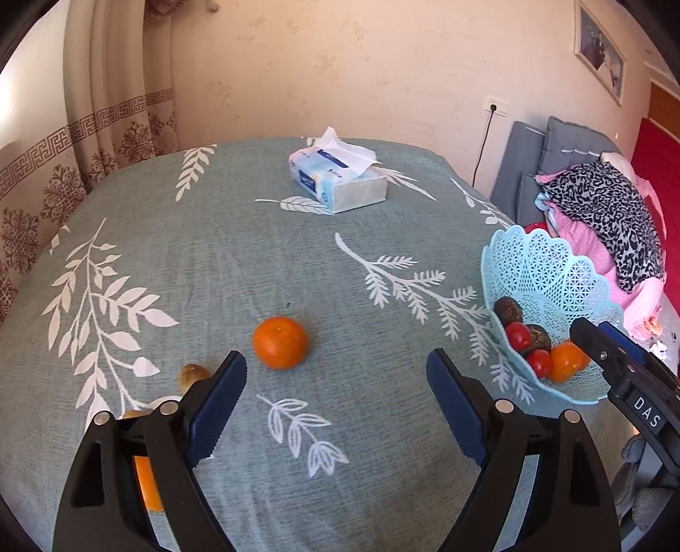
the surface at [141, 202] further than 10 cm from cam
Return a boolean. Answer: True
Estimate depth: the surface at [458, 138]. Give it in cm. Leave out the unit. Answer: 113.6
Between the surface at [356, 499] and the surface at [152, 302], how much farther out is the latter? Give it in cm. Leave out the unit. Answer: 8.6
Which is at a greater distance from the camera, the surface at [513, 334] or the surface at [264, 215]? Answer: surface at [264, 215]
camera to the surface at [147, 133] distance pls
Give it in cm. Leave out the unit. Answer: 52.0
